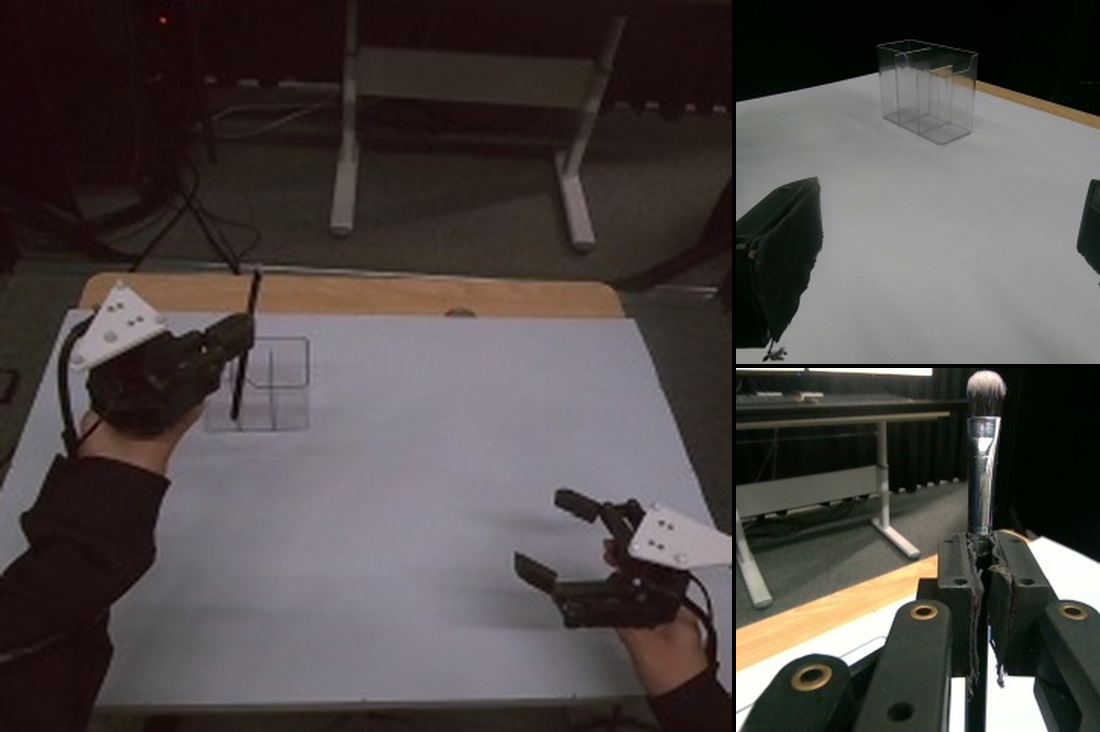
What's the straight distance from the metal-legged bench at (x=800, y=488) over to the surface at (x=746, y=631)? 1.34 metres
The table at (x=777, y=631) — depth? About 0.47 metres from the camera.
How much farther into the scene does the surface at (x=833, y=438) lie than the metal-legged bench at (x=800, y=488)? About 0.29 metres further away.
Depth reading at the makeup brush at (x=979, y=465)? Estimated at 0.09 metres.
